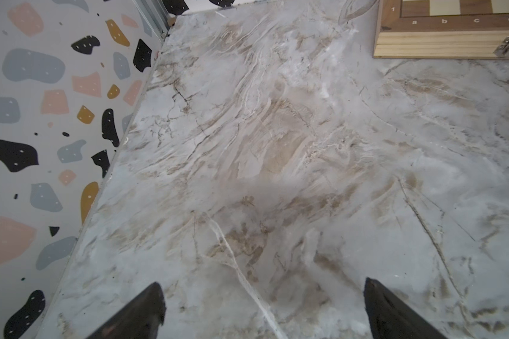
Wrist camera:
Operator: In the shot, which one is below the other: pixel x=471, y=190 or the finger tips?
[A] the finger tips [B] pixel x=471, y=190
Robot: A
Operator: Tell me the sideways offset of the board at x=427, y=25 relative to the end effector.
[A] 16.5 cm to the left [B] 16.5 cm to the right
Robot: B
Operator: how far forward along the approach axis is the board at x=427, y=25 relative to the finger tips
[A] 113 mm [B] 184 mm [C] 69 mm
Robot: B
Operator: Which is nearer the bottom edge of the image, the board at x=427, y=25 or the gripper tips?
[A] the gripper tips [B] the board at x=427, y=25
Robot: A
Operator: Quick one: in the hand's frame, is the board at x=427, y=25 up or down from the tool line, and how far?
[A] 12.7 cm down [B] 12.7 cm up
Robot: B
